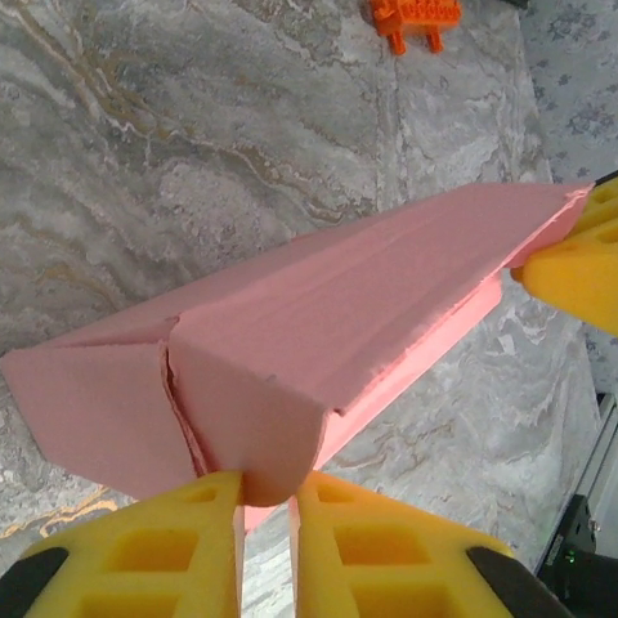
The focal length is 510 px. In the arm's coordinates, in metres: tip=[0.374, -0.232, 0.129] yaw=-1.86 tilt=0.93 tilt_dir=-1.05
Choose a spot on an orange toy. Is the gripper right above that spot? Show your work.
Orange toy: pixel (398, 18)
Spot straight below the gripper: (136, 471)
Gap right in the picture ~ 0.206 m
Gap up in the picture ~ 0.270 m
Picture right, in the arm's axes = (cos(yaw), sin(yaw)) = (cos(-1.86), sin(-1.86)) = (-0.285, -0.958)
Picture up, in the arm's axes = (-sin(yaw), cos(yaw)) = (0.958, -0.285)
Move = gap right * picture right + gap up * picture up = 0.206 * (-0.285, -0.958) + 0.270 * (0.958, -0.285) = (0.200, -0.274) m
Goal = tip + move = (0.374, -0.232) + (0.200, -0.274) = (0.574, -0.506) m
Distance to move = sqrt(0.200**2 + (-0.274)**2) = 0.339 m
Lined up (within 0.02 m)? 0.339 >= 0.02, so no
